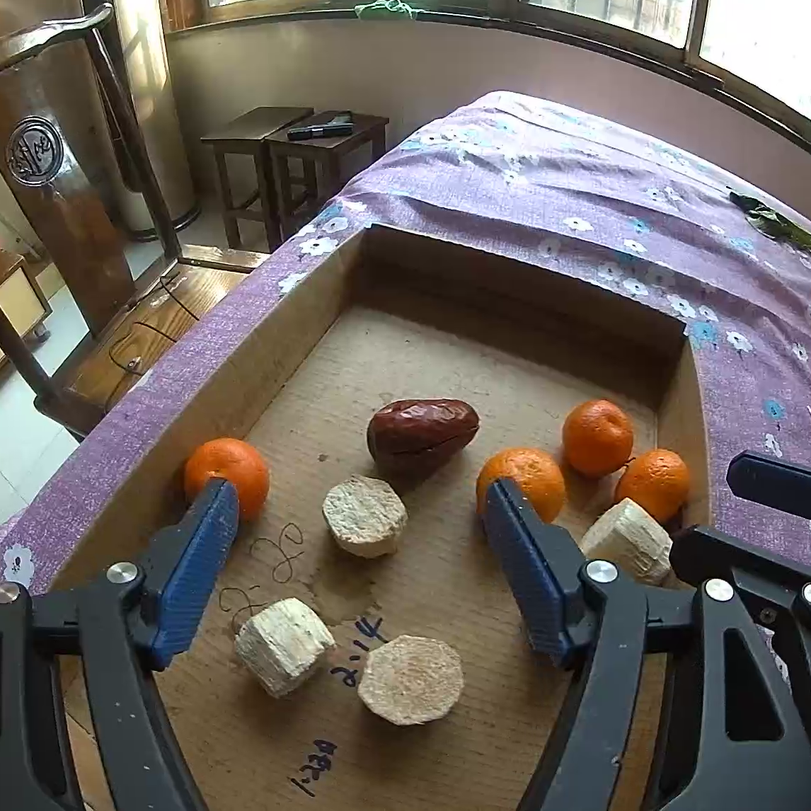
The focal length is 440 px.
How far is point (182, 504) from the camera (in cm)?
16.3
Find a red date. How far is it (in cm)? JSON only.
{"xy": [424, 432], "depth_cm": 16.1}
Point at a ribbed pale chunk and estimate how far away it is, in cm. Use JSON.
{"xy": [625, 541], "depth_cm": 12.3}
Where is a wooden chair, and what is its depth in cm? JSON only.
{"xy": [31, 160], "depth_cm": 42.5}
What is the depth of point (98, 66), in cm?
46.9
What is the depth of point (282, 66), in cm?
131.3
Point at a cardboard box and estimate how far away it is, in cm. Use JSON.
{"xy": [504, 265], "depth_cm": 23.0}
